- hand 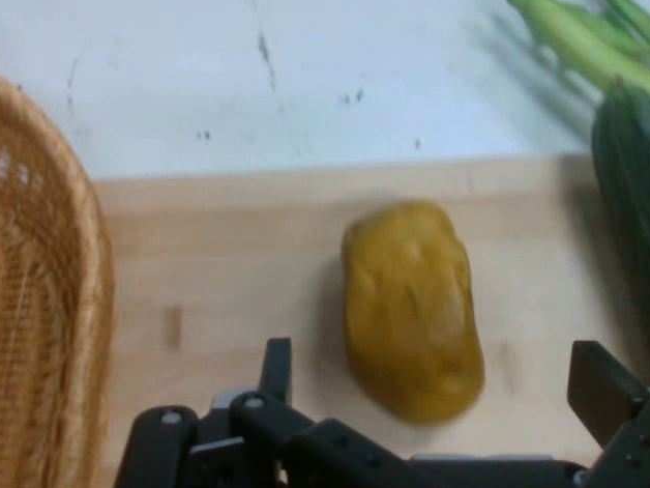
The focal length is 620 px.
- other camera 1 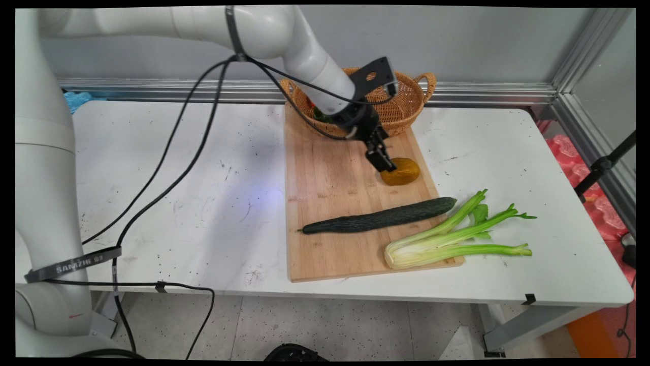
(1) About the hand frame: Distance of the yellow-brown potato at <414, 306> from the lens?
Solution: about 23.7 cm
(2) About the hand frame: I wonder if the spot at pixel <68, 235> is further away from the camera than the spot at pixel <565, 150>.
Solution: no
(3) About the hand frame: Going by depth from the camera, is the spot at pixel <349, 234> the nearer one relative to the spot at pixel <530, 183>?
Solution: yes
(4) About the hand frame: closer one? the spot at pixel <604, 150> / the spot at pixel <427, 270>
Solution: the spot at pixel <427, 270>
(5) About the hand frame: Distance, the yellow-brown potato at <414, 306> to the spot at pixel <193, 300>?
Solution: about 12.0 cm
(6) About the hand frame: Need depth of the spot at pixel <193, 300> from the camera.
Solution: about 30.6 cm
